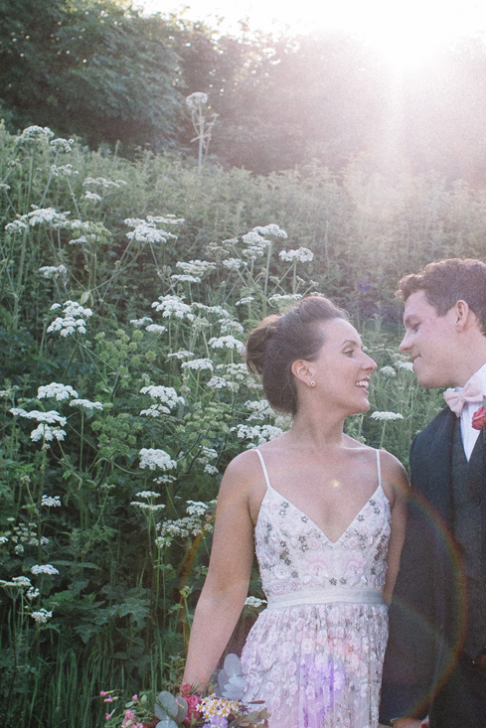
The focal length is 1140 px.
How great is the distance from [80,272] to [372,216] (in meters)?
3.38

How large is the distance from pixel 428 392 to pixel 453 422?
4273 mm

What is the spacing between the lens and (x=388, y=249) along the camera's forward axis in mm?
10206

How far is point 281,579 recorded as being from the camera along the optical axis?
3317 millimetres

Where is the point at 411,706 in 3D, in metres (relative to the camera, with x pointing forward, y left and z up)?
(2.95, -0.44, -0.90)

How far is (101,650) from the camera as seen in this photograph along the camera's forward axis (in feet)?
16.6

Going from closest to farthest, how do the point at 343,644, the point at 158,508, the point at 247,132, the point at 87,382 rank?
the point at 343,644 → the point at 158,508 → the point at 87,382 → the point at 247,132

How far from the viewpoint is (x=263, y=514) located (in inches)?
132

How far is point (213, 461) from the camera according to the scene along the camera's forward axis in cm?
582

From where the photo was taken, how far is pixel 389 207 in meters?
11.0

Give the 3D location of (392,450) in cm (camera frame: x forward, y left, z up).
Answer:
(658, -87, -50)

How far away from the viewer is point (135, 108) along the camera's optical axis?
21.8 metres

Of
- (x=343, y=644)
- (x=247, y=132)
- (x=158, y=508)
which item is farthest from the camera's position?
(x=247, y=132)

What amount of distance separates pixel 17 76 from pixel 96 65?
1459 mm

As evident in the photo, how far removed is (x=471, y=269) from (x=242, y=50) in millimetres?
27618

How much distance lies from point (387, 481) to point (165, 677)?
200cm

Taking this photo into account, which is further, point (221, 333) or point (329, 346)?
point (221, 333)

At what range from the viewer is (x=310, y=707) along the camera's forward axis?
10.4ft

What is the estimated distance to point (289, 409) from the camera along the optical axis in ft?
11.7

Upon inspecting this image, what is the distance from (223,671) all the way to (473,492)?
0.94 m

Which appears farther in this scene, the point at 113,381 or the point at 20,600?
the point at 113,381

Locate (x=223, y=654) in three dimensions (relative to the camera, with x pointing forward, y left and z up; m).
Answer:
(3.48, 0.06, -0.88)

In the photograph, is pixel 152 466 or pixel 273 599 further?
pixel 152 466
